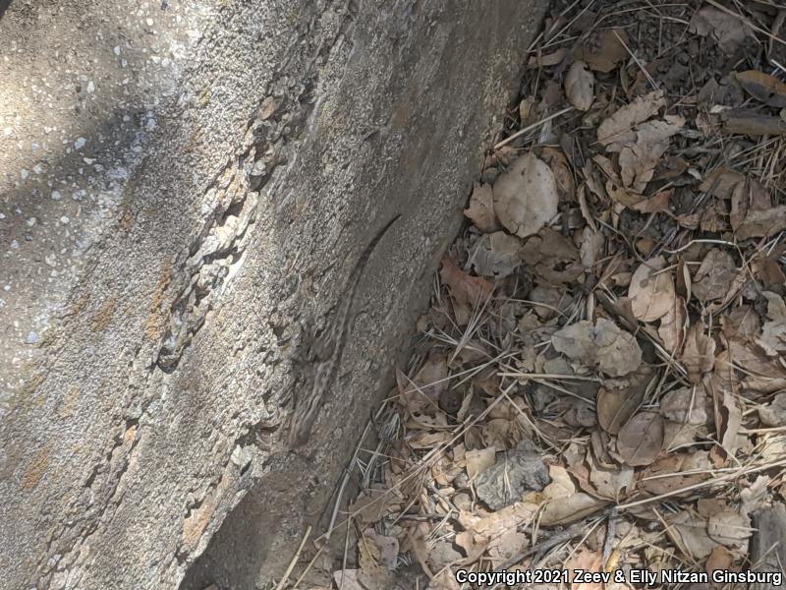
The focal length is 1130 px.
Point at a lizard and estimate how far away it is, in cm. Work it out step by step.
Location: (329, 350)
Endpoints: (292, 446), (398, 214)
Size in the image = √((398 - 292)² + (446 - 214)²) = 255 px
Real size ≈ 13.8 cm
Distance from the camera = focal length × real size / size in the image = 1130 × 13.8 / 255 = 61.2 cm
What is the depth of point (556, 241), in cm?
69.3
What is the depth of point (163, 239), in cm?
48.0
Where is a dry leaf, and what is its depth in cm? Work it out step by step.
Location: (526, 196)
Endpoints: (519, 236), (533, 153)
Size in the image = √((533 - 519)² + (236 - 153)²) = 84 px
Real size ≈ 5.2 cm
Distance from the camera = focal length × real size / size in the image = 1130 × 5.2 / 84 = 70.0 cm
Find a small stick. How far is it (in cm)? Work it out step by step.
Location: (532, 127)
Endpoints: (494, 147), (572, 107)
Size in the image = √((572 - 494)² + (147 - 107)²) = 88 px
Real size ≈ 5.5 cm
Distance from the camera = focal length × real size / size in the image = 1130 × 5.5 / 88 = 70.6 cm
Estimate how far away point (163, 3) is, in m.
0.46
